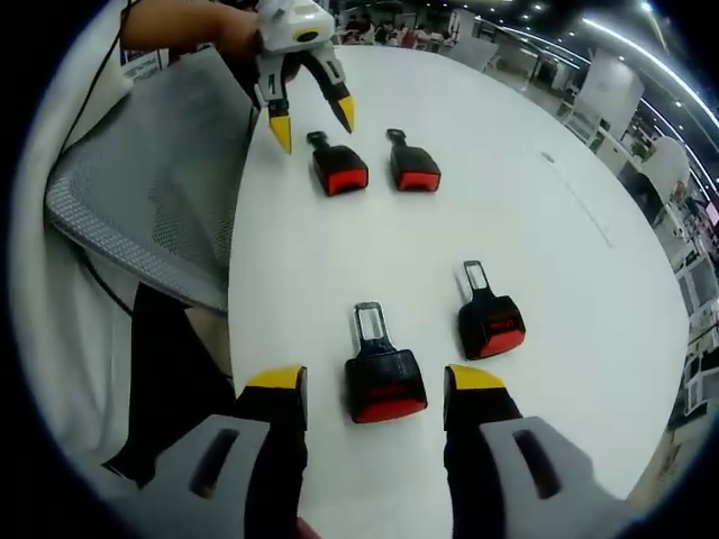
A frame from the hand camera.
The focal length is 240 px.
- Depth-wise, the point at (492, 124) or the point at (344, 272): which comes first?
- The point at (344, 272)
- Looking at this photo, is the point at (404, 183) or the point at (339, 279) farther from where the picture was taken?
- The point at (404, 183)
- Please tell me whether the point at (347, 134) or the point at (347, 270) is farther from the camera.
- The point at (347, 134)
